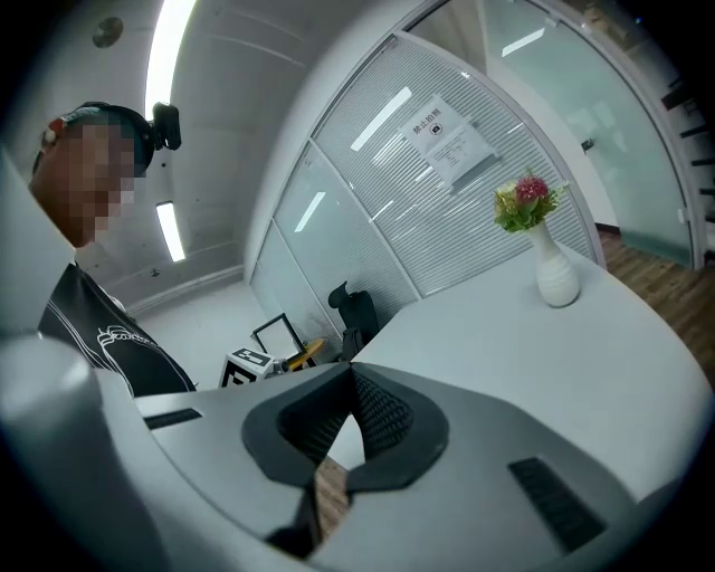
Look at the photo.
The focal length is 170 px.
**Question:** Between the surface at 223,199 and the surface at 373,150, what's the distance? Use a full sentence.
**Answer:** A string stretched from the surface at 223,199 to the surface at 373,150 would measure 2.996m.

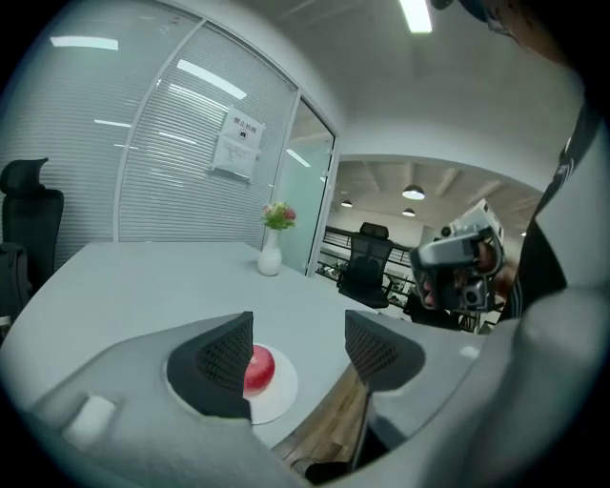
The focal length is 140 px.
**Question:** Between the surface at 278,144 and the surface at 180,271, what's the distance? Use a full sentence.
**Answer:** A string stretched from the surface at 278,144 to the surface at 180,271 would measure 1.272m.

